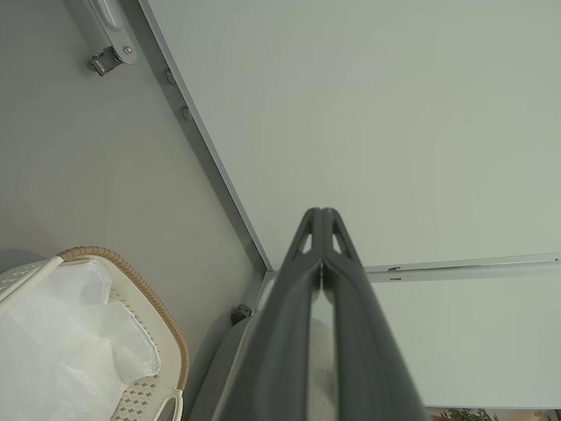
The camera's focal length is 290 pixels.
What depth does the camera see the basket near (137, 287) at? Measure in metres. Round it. 0.42 metres from the camera.
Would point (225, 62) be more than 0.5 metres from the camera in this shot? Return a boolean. true
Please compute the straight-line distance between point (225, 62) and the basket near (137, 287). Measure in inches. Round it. About 20 inches apart.
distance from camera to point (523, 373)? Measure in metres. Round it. Roughly 0.89 metres from the viewpoint.
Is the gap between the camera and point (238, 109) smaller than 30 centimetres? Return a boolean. false
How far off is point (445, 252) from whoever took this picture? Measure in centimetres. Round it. Maybe 79 centimetres.
